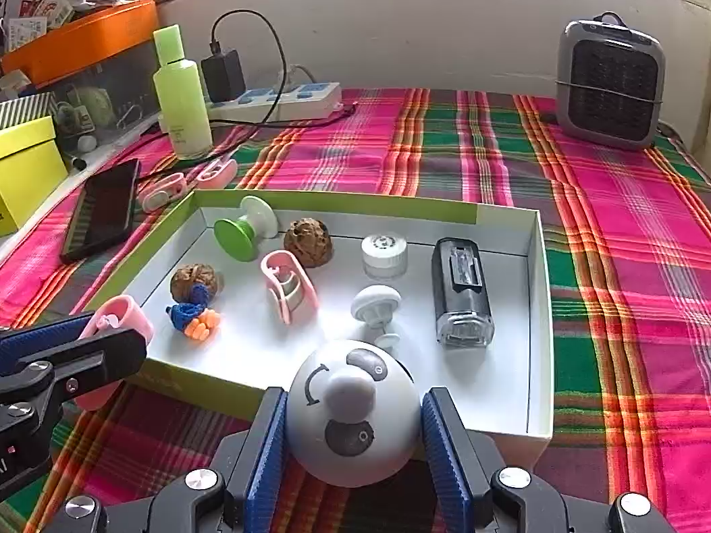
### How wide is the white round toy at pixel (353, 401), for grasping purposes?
38 millimeters.

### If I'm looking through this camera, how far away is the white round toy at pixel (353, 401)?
106 millimeters.

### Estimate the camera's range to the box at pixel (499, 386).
185 millimeters.

